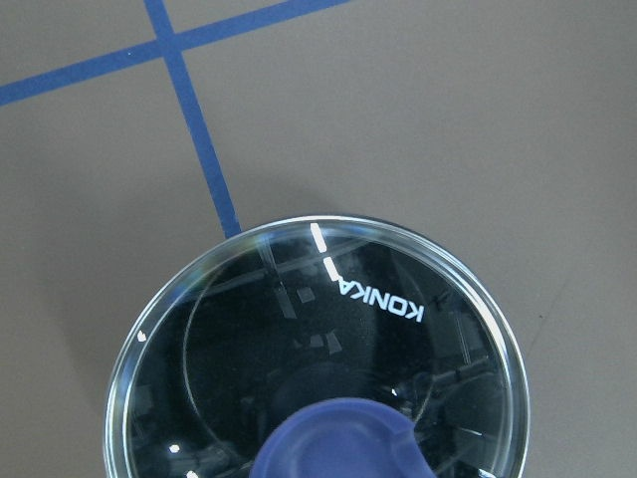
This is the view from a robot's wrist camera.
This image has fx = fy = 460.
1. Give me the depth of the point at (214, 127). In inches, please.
10.4 inches.
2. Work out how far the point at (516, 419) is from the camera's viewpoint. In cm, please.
21.8 centimeters.
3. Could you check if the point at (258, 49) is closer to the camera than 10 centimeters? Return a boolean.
False
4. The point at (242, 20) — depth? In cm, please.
26.1 centimeters.
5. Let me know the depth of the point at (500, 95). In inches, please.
11.0 inches.
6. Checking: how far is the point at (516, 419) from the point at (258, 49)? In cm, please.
23.6 centimeters.
